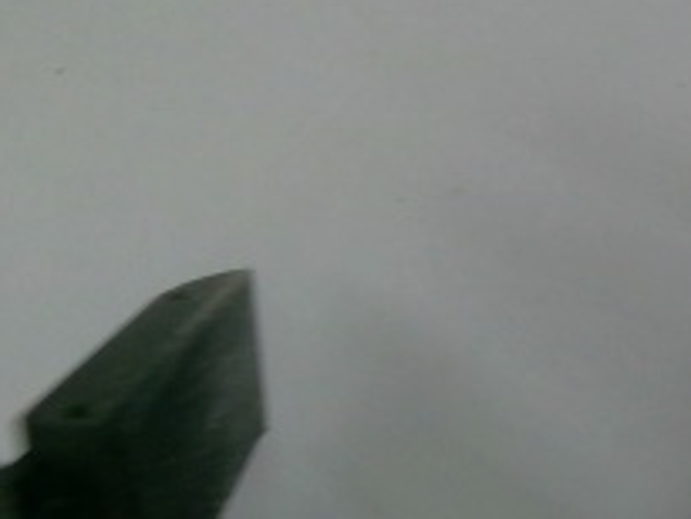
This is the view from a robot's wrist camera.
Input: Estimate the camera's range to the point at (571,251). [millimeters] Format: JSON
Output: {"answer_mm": 117}
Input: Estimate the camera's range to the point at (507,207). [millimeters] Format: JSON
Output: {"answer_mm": 125}
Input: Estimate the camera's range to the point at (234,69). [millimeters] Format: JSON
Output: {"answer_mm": 161}
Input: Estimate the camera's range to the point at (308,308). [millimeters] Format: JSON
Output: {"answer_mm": 124}
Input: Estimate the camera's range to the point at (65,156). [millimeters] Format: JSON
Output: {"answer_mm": 158}
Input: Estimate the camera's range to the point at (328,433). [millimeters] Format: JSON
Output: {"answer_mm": 111}
